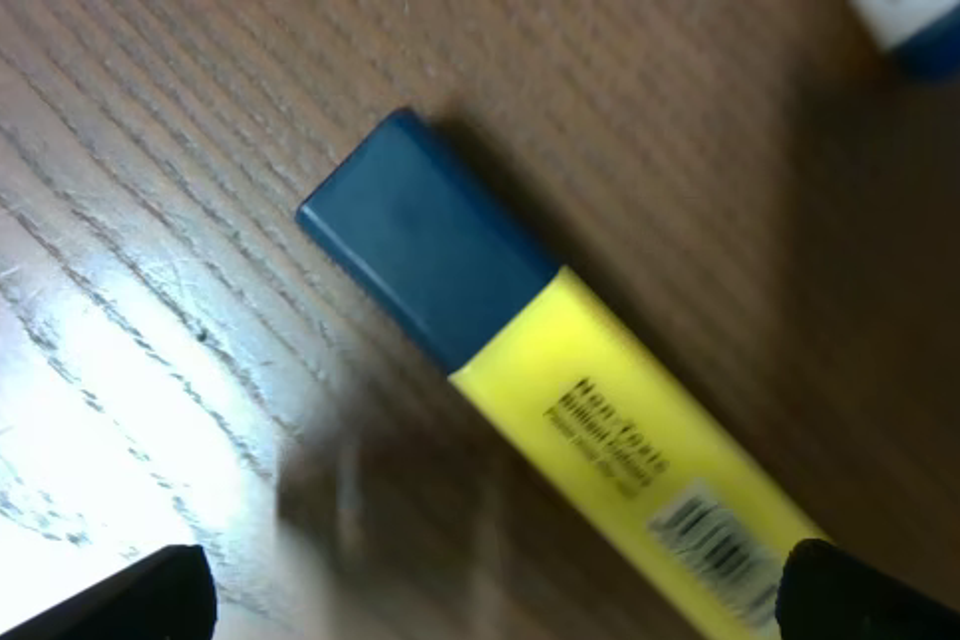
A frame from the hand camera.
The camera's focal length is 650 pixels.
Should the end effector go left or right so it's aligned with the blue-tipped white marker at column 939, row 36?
Right.
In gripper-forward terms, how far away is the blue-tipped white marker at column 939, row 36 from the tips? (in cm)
3.5 centimetres.
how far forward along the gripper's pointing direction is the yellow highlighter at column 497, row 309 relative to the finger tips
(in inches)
0.7 inches.
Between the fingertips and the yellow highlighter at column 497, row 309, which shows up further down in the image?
The fingertips.
